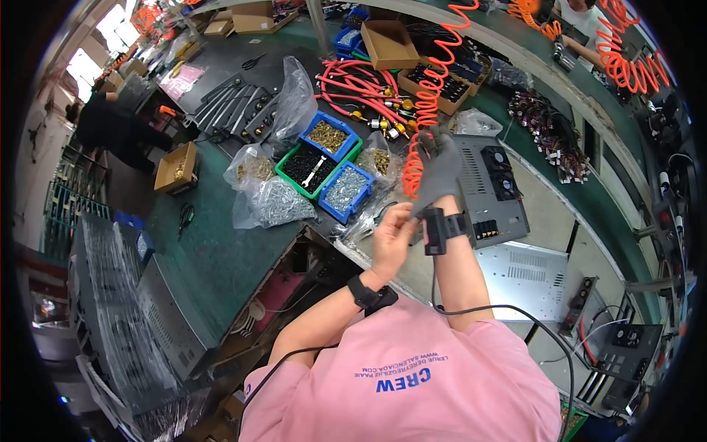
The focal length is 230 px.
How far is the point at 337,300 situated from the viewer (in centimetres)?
35.1

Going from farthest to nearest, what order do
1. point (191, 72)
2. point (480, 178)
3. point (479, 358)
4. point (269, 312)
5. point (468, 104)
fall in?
1. point (191, 72)
2. point (269, 312)
3. point (468, 104)
4. point (480, 178)
5. point (479, 358)

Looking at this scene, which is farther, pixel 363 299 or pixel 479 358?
pixel 363 299

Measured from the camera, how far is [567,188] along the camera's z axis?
0.638m

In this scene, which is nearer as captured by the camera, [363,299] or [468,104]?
[363,299]

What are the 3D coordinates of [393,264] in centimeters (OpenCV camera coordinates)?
(5.5, 7.3, 34.8)

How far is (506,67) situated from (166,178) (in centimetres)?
163.6

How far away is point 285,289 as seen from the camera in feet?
3.367

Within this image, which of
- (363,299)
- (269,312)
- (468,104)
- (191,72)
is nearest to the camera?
(363,299)

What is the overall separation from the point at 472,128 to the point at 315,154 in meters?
0.546

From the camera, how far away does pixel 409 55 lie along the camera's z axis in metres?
0.738

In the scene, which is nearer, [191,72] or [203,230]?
[203,230]

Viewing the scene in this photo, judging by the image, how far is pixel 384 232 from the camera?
0.356m

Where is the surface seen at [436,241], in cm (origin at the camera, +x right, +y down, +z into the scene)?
(11.0, 3.4, 30.5)

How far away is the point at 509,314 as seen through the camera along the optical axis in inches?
22.24

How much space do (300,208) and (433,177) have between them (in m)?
0.421

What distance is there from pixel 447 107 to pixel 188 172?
100.3cm

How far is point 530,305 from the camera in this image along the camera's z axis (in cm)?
57.1

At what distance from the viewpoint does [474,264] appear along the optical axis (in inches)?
12.91

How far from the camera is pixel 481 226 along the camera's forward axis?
59.1cm

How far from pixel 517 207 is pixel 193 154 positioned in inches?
47.93

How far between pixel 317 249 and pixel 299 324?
0.684 metres

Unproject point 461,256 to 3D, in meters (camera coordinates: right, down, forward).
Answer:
(0.163, 0.062, 0.327)
